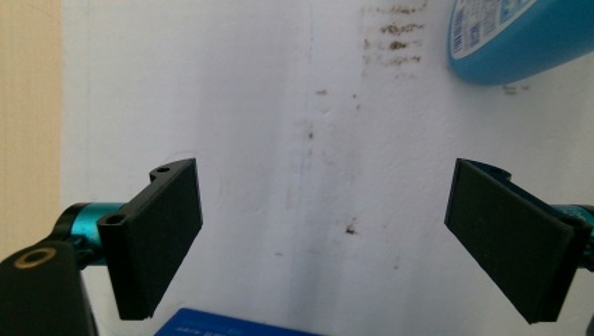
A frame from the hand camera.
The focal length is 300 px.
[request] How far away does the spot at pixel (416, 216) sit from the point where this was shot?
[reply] 21.5 centimetres
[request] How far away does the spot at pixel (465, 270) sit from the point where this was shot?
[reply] 21.3 centimetres
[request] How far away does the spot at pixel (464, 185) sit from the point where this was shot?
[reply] 9.7 centimetres
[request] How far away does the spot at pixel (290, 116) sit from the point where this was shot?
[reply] 22.3 centimetres
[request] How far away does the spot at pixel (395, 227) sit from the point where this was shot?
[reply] 21.8 centimetres
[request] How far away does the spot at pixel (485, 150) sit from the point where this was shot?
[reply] 20.6 centimetres
